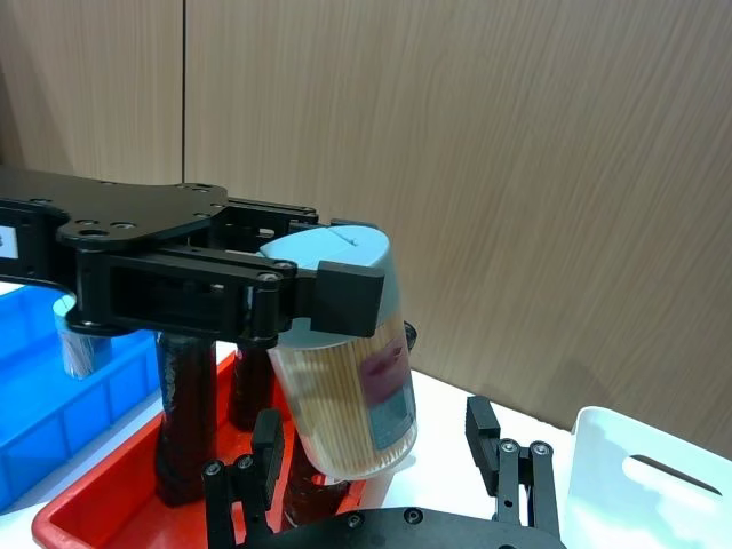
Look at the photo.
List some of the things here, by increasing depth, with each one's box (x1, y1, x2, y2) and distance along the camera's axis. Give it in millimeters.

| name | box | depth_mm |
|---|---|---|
| dark bottle | [154, 333, 216, 507] | 316 |
| dark bottle | [281, 435, 350, 531] | 327 |
| red plastic tray | [32, 355, 364, 549] | 338 |
| blue plastic basket | [0, 287, 159, 510] | 349 |
| white cutting board | [562, 407, 732, 549] | 418 |
| dark bottle | [229, 349, 273, 431] | 439 |

